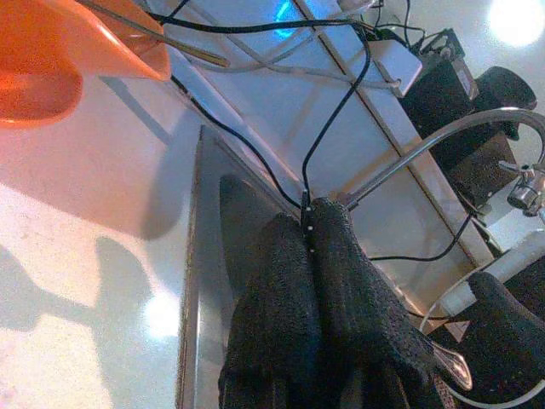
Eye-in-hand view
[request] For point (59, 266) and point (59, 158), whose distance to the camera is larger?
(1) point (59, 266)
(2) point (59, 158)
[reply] (2)
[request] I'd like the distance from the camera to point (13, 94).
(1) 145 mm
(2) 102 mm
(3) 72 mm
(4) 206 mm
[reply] (1)
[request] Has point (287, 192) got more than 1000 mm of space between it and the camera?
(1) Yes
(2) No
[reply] (2)
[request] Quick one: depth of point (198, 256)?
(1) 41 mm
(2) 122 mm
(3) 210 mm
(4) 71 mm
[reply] (3)
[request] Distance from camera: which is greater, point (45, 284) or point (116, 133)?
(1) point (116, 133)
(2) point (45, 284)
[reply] (1)
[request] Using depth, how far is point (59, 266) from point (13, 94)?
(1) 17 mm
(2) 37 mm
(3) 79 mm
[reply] (3)
